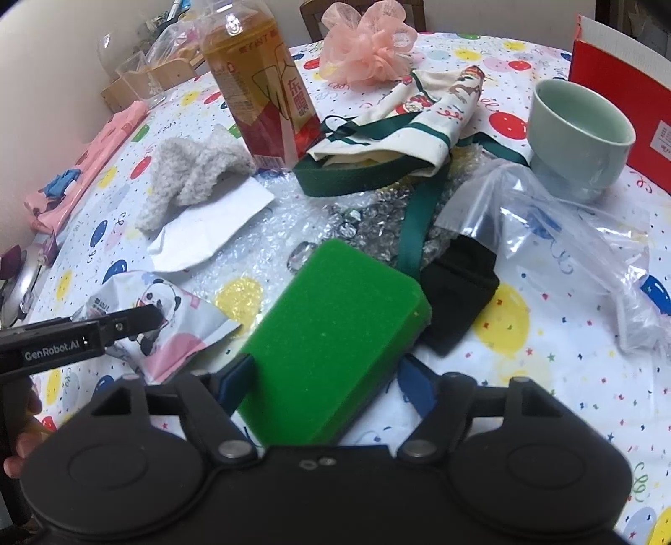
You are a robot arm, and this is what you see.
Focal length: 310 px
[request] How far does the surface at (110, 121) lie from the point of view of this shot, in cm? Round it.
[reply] 57
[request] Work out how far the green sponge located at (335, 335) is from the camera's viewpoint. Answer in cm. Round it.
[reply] 16
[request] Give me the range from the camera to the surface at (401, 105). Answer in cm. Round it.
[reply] 28
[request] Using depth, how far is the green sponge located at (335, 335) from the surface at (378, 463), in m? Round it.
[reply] 0.10
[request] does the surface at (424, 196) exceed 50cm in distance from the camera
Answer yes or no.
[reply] no
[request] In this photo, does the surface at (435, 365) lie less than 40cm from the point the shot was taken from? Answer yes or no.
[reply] yes
